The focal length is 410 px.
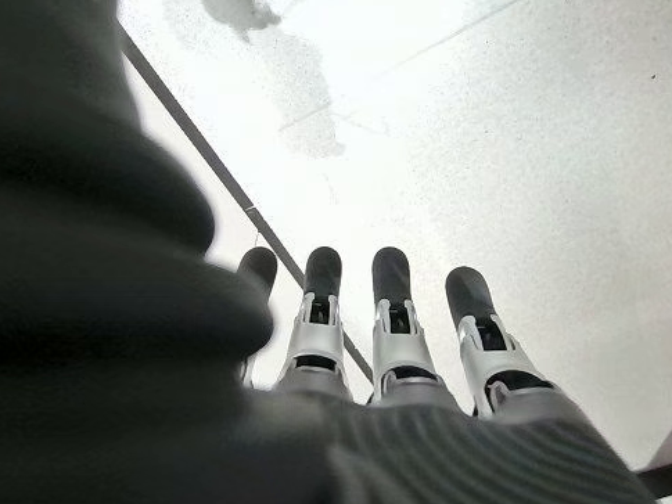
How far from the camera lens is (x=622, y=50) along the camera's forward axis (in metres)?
0.572

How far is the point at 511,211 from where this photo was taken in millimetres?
701

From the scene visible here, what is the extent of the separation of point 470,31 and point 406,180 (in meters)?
0.223

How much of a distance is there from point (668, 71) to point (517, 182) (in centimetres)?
23.4

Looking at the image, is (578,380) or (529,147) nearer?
(529,147)

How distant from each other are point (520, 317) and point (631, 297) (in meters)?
0.196

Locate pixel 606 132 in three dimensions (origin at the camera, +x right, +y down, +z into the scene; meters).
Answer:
(0.398, -0.177, 0.629)

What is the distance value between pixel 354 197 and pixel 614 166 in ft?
1.317

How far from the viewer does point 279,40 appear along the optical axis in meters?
0.577

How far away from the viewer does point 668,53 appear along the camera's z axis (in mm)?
571

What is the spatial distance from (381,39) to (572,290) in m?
0.560

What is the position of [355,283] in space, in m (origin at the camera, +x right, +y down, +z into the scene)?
(0.037, 0.059, 0.784)

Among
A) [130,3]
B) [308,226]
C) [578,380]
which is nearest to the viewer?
[130,3]

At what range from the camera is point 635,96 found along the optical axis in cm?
60.3

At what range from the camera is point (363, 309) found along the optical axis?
2.685 feet

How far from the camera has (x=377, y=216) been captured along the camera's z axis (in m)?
0.711

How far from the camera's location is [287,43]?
57.9 cm

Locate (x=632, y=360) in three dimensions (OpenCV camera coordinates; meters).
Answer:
(0.607, 0.223, 0.873)

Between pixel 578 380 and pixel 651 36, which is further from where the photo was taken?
pixel 578 380

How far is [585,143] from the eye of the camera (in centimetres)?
63.9

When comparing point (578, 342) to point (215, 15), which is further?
point (578, 342)

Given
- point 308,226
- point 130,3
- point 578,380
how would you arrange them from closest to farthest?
point 130,3, point 308,226, point 578,380

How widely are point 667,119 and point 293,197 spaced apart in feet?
1.858
